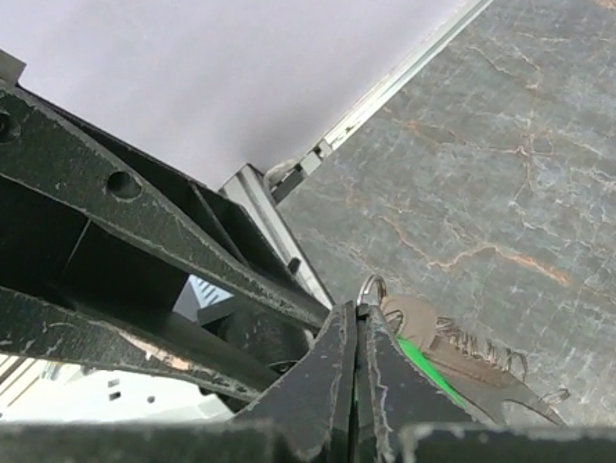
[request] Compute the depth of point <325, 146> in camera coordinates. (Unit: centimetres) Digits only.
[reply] 68.4
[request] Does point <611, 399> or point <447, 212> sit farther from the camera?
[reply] point <447, 212>
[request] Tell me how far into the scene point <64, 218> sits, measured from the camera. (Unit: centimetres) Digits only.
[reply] 18.3
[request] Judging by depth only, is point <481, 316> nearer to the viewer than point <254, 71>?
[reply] yes
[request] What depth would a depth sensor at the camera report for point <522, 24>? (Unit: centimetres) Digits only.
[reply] 57.3
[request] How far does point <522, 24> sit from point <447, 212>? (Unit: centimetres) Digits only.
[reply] 20.8
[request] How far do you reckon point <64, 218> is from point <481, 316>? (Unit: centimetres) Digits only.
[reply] 36.2
